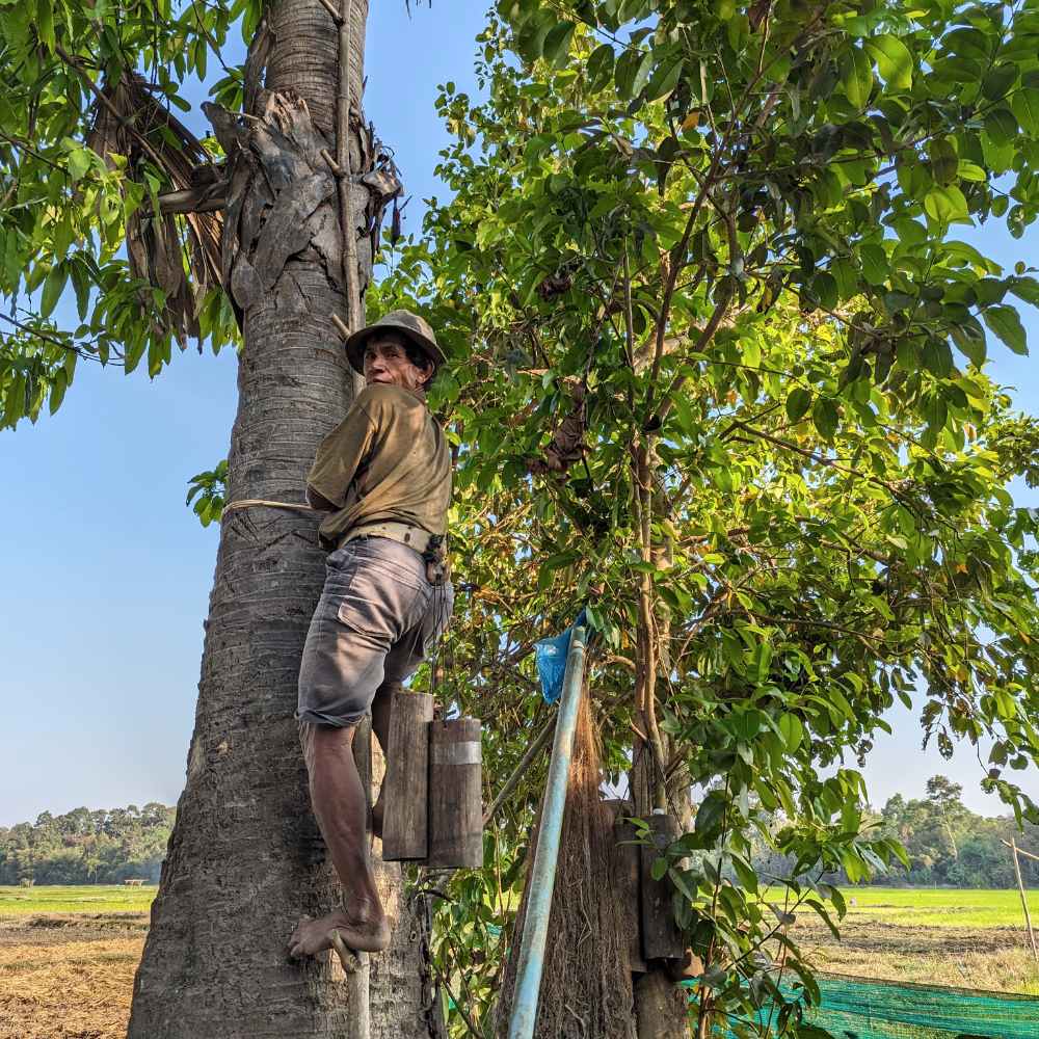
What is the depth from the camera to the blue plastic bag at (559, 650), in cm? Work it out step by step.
Edges: (583, 610), (548, 705)
Actual size across the line of sight ~ 33.1 cm
Size in pixels = sqrt((583 - 548)**2 + (705 - 610)**2) = 101 px
Focal length ~ 920 px
Distance from the camera = focal length * actual size / size in pixels = 920 * 33.1 / 101 = 301.5 cm
